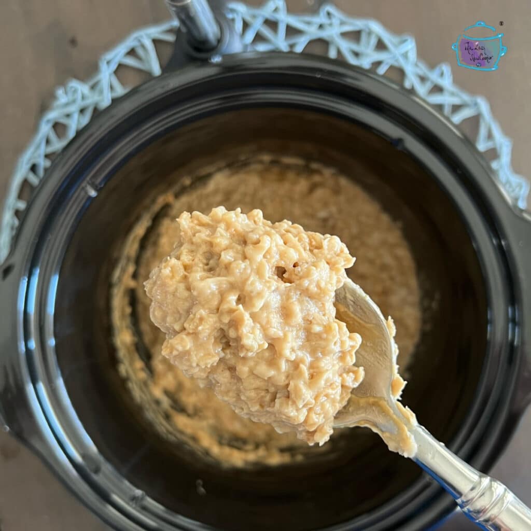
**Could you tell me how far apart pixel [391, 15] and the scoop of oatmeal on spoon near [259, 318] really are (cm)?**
~13.6 cm

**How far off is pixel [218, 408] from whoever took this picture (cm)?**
It's 27.0 cm away.

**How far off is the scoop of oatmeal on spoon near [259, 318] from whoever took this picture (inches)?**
Somewhere near 7.8 in.

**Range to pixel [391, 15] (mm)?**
Estimated at 269 mm.

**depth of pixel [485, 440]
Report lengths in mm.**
I'd estimate 220 mm.

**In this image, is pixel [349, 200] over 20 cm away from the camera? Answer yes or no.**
yes

